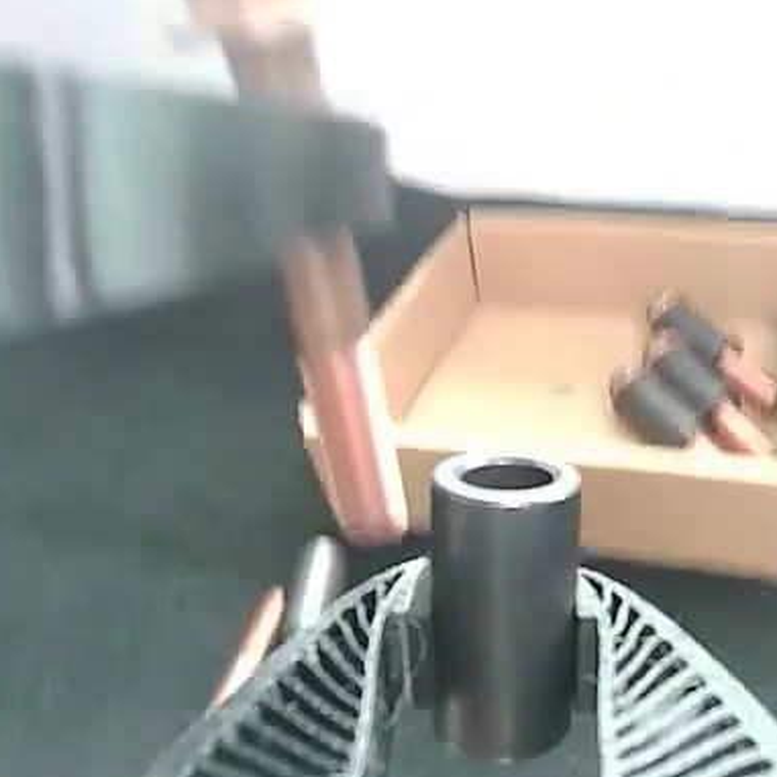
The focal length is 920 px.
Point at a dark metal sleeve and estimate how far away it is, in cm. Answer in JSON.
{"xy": [506, 514], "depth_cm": 11.1}
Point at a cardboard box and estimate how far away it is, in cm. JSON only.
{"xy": [502, 337], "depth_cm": 39.7}
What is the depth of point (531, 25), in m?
0.464
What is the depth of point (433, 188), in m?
0.538
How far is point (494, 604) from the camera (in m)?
0.115
